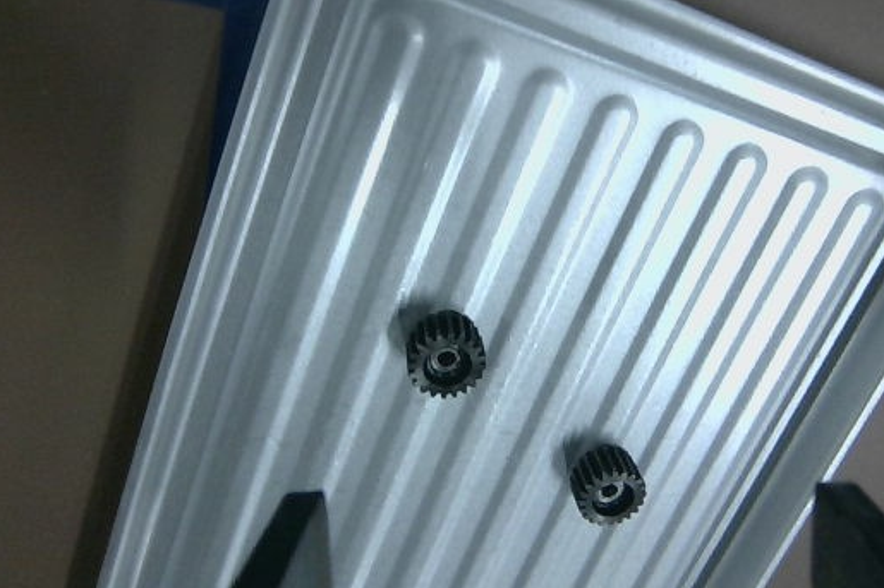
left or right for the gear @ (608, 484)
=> right
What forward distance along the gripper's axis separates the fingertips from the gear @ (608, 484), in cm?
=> 7.6 cm
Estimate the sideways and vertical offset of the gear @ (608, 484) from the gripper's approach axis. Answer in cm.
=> 1.9 cm to the right, 3.1 cm down
